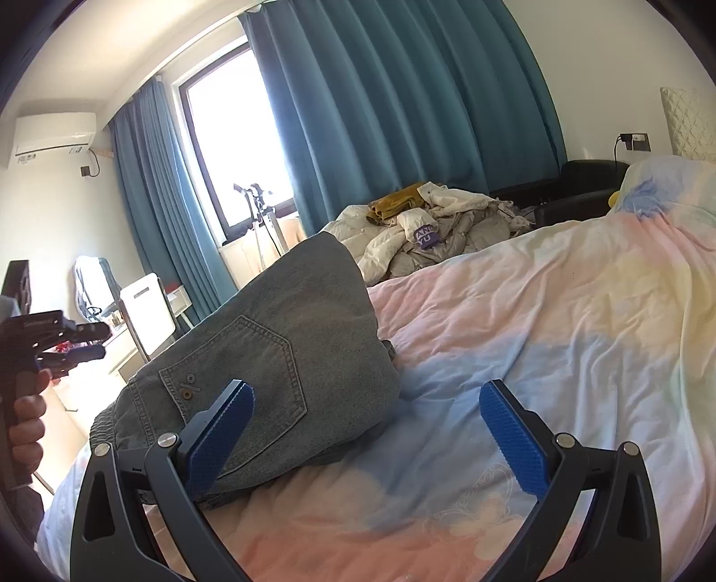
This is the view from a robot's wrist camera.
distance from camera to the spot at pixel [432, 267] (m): 0.58
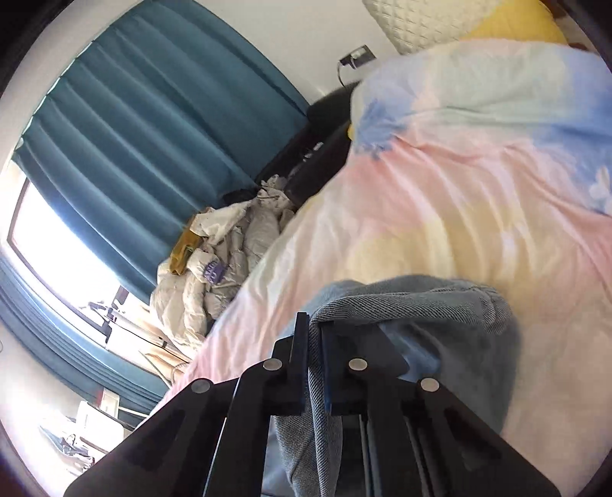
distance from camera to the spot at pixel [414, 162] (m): 0.41
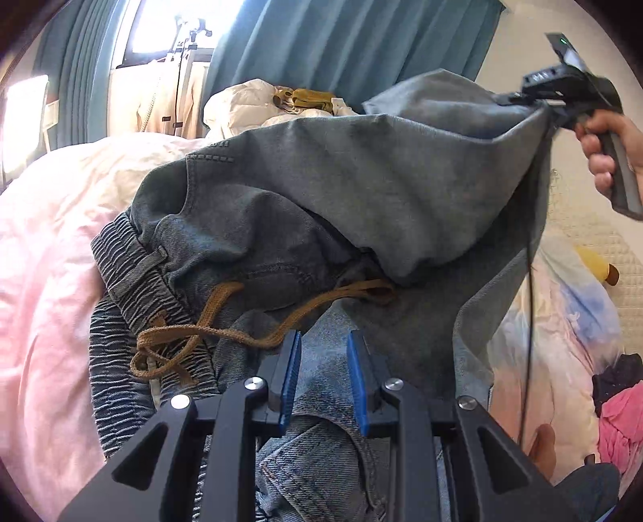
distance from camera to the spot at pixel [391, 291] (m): 0.23
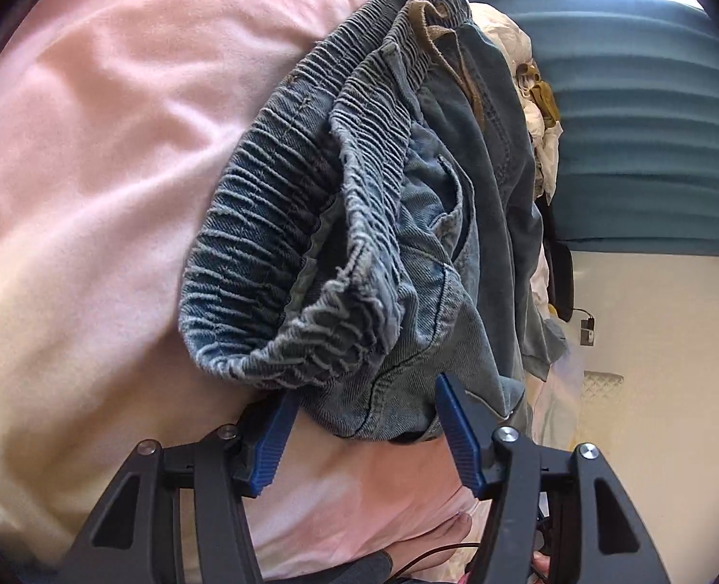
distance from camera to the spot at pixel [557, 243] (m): 1.69
